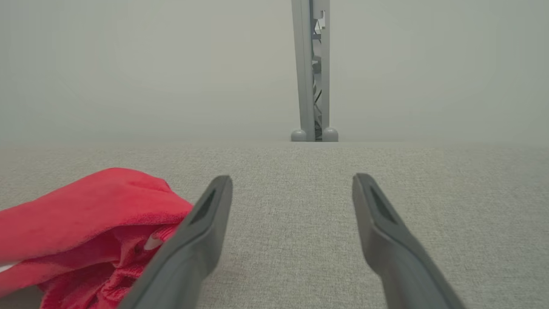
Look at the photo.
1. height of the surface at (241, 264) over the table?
0.0cm
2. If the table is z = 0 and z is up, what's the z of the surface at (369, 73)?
2.4cm
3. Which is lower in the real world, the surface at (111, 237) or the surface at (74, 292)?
the surface at (74, 292)
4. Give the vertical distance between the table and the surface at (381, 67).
3.7cm
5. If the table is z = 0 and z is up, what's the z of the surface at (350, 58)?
5.7cm
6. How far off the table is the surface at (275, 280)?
0.0cm
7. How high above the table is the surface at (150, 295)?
14.3cm
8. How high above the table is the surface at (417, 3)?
15.9cm
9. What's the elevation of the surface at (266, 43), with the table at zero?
9.4cm
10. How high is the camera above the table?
19.7cm
